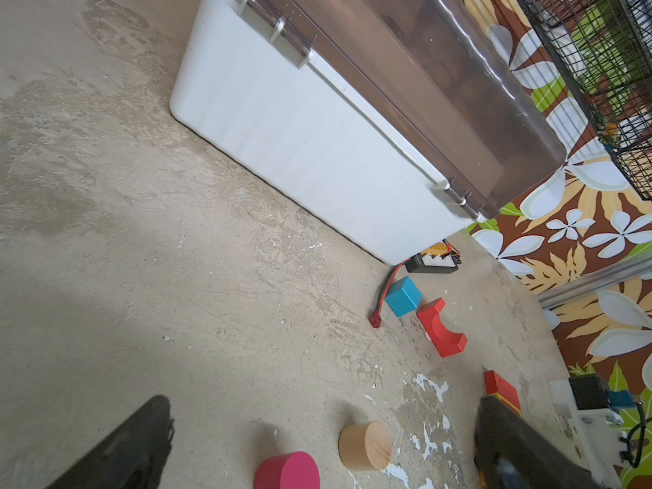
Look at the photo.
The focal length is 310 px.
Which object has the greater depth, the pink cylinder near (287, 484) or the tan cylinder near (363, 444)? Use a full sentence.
Of the pink cylinder near (287, 484) and the tan cylinder near (363, 444), the one with the larger depth is the tan cylinder.

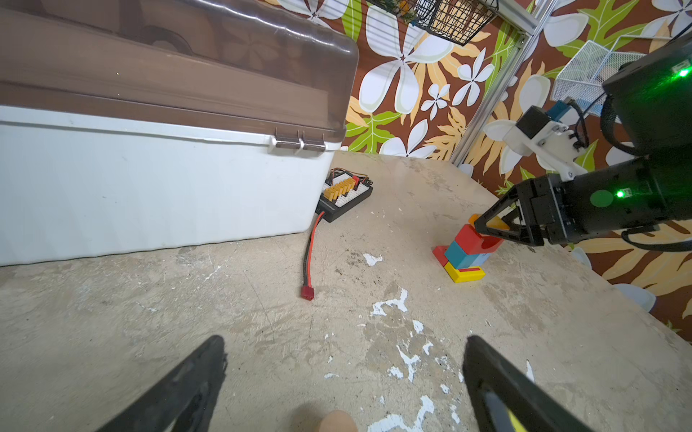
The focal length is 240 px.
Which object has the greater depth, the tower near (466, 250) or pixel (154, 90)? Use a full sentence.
Of the tower near (466, 250) and pixel (154, 90), the one with the larger depth is the tower near (466, 250).

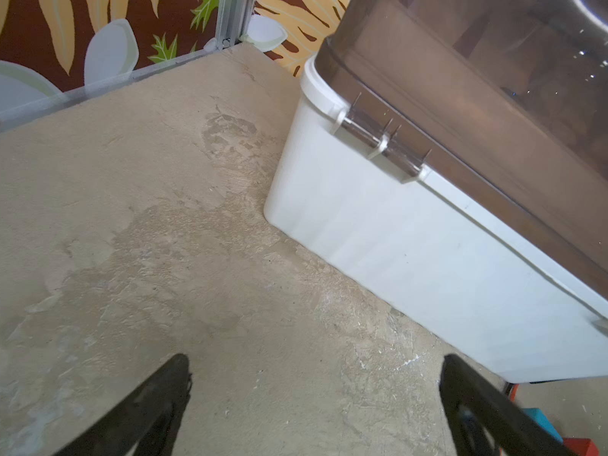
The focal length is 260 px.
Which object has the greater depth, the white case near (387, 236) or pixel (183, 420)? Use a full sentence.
Of the white case near (387, 236) and pixel (183, 420), the one with the larger depth is the white case near (387, 236).

